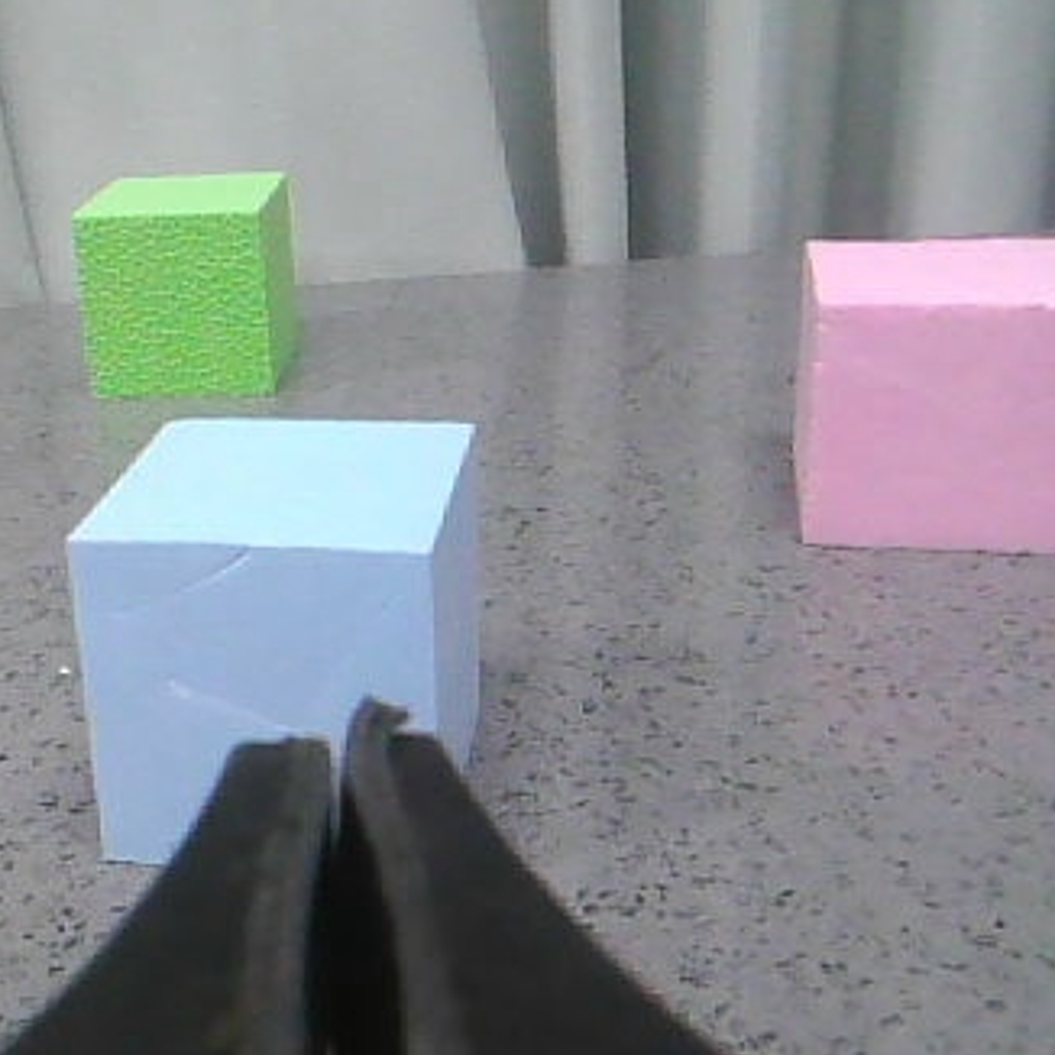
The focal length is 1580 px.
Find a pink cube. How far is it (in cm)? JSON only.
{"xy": [953, 357], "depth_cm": 35.6}
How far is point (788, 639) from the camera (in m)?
0.34
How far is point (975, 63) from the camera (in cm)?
63.0
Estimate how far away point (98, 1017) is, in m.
0.08
